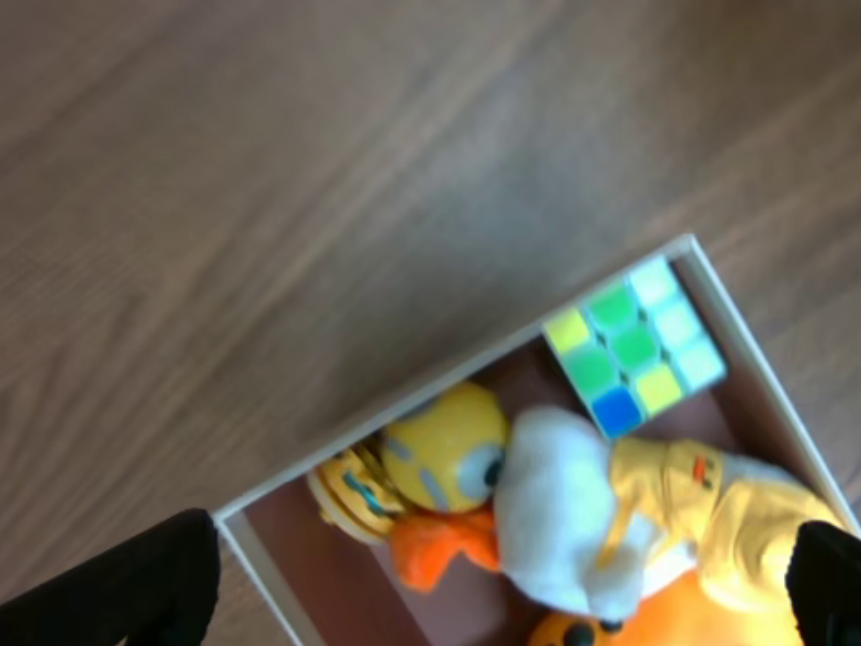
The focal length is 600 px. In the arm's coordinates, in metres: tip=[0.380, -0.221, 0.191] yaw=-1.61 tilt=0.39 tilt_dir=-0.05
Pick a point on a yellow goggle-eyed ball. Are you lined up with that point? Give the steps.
Yellow goggle-eyed ball: pixel (442, 449)
Going straight down, the gripper lands at: (503, 374)
Gap right in the image ≈ -0.024 m
Gap up in the image ≈ -0.023 m
Image right, in the arm's axes = (cos(yaw), sin(yaw)) = (cos(-1.61), sin(-1.61)) = (-0.039, -0.999)
Image up, in the arm's axes = (-sin(yaw), cos(yaw)) = (0.999, -0.039)
Move = gap right × image right + gap up × image up = -0.024 × (-0.039, -0.999) + (-0.023) × (0.999, -0.039) = (-0.022, 0.025) m
Goal = tip + move = (0.380, -0.221) + (-0.022, 0.025) = (0.358, -0.196) m
Length of the move = √((-0.022)² + 0.025²) = 0.033 m
Lined up (within 0.02 m)? 0.033 ≥ 0.02, so no
